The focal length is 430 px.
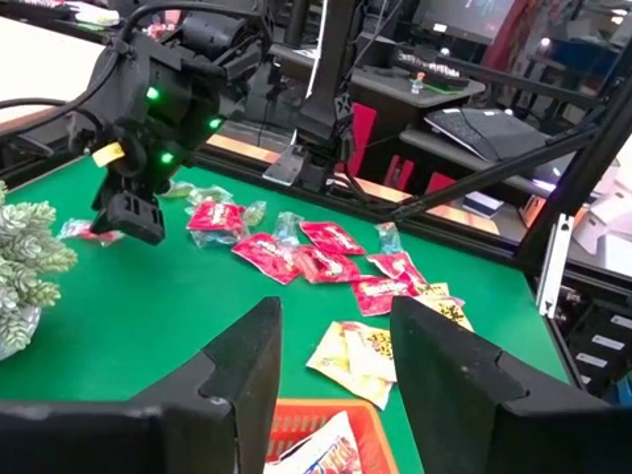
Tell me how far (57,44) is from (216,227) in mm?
893

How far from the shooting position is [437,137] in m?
1.012

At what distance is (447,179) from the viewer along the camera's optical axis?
1020 millimetres

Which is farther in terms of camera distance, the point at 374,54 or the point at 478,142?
the point at 374,54

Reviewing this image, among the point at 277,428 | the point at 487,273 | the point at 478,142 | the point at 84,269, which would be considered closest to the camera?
the point at 277,428

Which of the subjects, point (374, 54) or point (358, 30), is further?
point (374, 54)

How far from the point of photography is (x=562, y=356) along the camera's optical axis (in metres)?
0.549

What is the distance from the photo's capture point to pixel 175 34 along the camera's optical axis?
1.248 ft

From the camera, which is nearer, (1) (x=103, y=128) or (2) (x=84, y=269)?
(1) (x=103, y=128)

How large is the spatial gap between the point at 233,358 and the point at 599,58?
166.26 inches

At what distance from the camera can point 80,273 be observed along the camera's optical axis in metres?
0.436

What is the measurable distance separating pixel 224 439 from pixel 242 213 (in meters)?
0.549

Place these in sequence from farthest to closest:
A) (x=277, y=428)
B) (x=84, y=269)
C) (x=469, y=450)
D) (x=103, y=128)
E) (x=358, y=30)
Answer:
(x=358, y=30) → (x=84, y=269) → (x=103, y=128) → (x=277, y=428) → (x=469, y=450)

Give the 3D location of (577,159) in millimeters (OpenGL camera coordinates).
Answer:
(361, 107, -622)

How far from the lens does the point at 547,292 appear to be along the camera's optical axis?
0.632m

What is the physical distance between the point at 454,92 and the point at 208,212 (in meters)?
0.816

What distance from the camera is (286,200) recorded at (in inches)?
27.52

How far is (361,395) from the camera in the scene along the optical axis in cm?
39.7

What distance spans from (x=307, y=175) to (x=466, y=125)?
50.0 centimetres

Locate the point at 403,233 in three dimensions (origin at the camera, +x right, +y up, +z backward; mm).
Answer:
(141, 5, -714)

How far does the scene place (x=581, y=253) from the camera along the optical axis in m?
0.969

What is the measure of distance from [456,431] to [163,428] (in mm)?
51

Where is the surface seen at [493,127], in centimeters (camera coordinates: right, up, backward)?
(43.5, 27.2, -109.5)
